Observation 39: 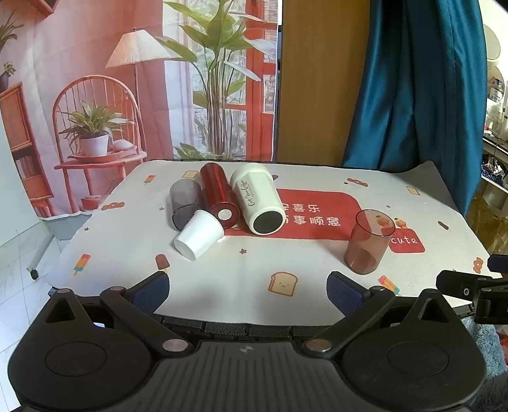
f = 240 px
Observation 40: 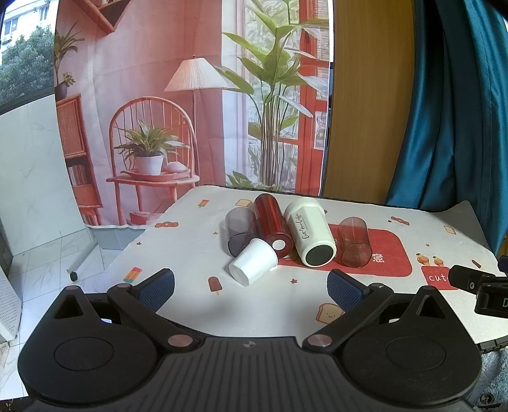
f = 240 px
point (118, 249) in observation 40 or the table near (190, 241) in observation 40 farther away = point (118, 249) in observation 40
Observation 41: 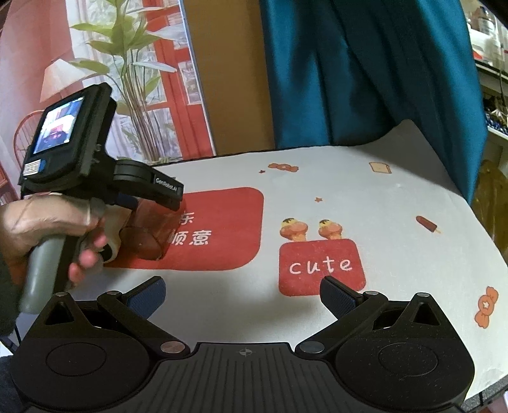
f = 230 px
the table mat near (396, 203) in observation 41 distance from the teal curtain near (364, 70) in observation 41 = 244 millimeters
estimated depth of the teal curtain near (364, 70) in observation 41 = 318 millimeters
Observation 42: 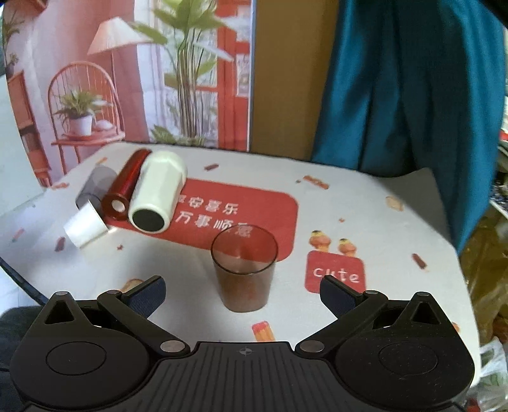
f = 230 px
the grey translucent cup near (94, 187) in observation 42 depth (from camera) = 378 millimeters
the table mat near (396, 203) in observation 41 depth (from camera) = 300 millimeters
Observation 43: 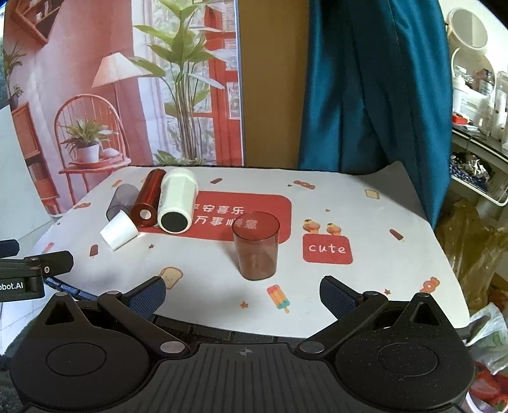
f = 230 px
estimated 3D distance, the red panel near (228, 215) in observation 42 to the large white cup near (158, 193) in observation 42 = 129 millimeters
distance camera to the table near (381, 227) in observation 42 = 393 millimeters
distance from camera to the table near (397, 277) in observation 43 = 348 millimeters
